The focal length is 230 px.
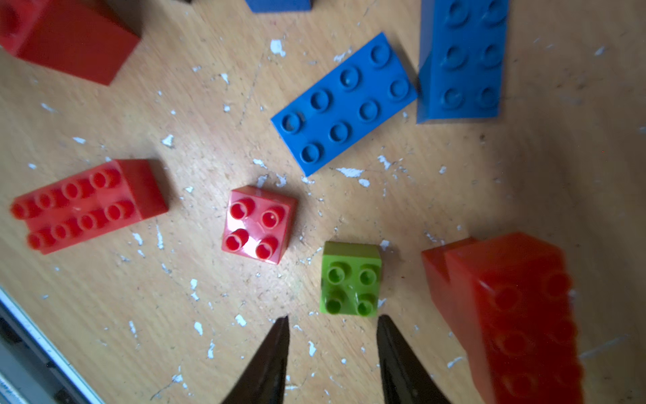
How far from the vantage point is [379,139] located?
0.413ft

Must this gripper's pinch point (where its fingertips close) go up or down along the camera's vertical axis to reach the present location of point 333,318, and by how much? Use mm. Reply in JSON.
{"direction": "down", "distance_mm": 20}

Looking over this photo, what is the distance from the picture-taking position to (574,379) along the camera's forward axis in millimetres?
78

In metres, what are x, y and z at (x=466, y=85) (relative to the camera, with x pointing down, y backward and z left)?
(-0.048, -0.101, -0.063)

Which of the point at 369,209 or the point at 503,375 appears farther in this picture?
the point at 369,209

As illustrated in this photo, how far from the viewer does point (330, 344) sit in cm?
14.8

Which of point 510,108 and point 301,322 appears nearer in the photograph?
point 510,108

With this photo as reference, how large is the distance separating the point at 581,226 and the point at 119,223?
0.841 feet

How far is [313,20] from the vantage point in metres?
0.117

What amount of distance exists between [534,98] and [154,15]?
0.674 feet

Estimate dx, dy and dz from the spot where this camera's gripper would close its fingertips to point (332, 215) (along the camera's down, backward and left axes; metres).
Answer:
(-0.043, -0.039, -0.003)

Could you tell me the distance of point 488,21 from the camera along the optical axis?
0.310ft

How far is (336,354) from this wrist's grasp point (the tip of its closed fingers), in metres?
0.070

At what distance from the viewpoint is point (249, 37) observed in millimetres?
120

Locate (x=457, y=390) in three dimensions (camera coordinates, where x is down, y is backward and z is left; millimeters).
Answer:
(117, -150, -87)

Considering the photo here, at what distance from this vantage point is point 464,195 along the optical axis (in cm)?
12.9

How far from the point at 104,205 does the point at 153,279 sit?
52 mm

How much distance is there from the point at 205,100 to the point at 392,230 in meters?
0.127

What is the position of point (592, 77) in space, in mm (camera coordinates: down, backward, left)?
(-59, -116, -137)

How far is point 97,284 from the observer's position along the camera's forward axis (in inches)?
5.84

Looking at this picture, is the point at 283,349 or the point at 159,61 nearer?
the point at 283,349

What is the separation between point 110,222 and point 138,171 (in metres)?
0.029

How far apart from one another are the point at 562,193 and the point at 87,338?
1.022 feet

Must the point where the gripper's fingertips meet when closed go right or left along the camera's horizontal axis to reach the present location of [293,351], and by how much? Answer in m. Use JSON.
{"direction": "left", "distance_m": 0.023}

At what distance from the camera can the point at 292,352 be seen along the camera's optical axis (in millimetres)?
150
